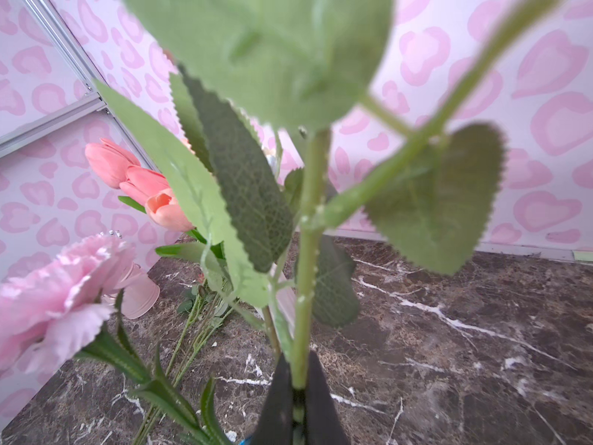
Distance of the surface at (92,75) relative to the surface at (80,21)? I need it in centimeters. ~10.3 cm
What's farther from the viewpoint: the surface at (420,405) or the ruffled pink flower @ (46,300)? Looks like the surface at (420,405).
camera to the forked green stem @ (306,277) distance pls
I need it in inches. Maybe 2.7 in.
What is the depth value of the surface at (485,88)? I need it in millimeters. It's 321 mm away.
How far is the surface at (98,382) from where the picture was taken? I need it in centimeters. About 49.8 cm.
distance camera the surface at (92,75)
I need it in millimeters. Roughly 613 mm.
